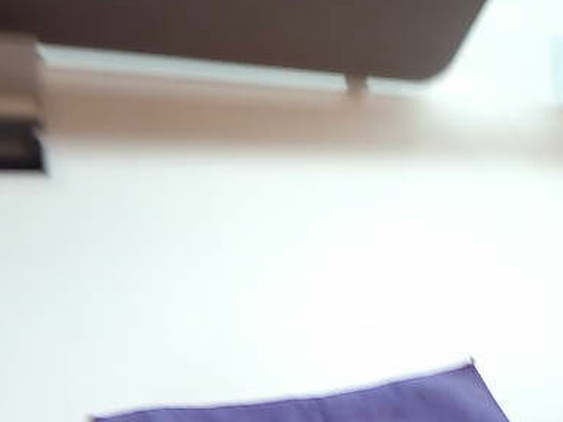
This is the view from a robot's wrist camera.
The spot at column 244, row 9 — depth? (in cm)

Close to 62.0cm.

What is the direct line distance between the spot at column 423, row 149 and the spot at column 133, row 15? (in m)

0.310m

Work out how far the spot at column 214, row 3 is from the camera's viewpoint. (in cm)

That's 60.8cm.

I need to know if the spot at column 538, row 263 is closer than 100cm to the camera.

Yes.

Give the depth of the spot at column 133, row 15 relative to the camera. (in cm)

60.1cm from the camera.

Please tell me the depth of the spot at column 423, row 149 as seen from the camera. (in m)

0.709m or so.

